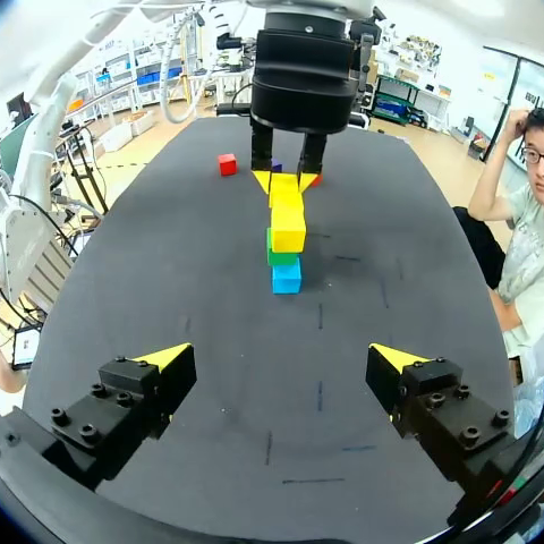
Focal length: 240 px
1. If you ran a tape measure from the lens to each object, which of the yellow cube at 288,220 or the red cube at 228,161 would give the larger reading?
the red cube
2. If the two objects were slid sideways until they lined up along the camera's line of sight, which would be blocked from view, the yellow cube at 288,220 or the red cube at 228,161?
the red cube
